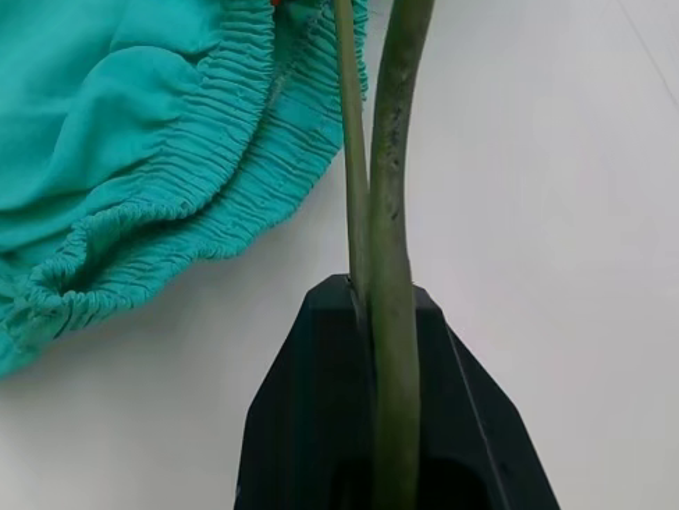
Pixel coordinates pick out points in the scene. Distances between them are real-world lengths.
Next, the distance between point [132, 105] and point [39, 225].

approx. 3.5 cm

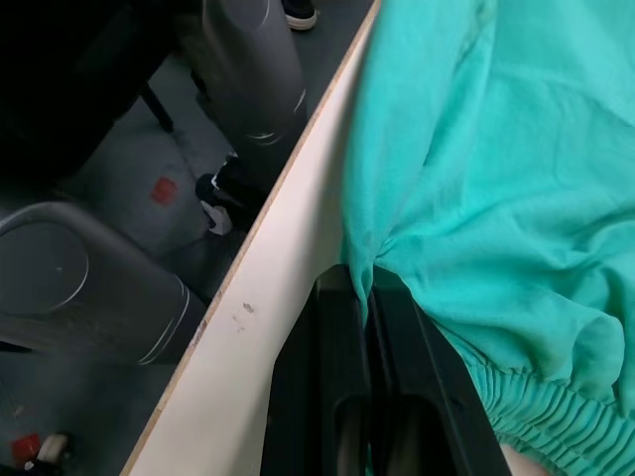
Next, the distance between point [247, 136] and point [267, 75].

approx. 9.0 cm

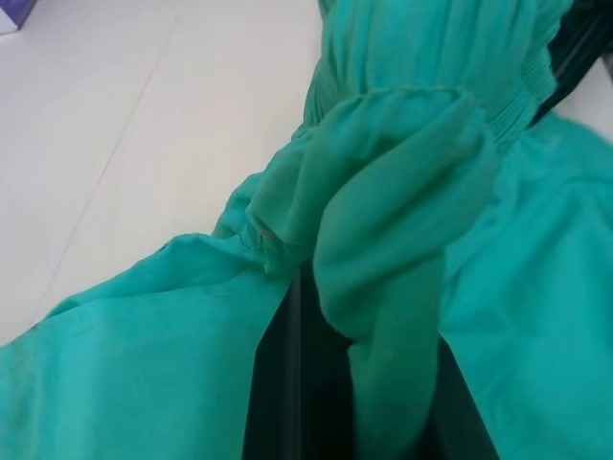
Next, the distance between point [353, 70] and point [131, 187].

approx. 23.7 cm

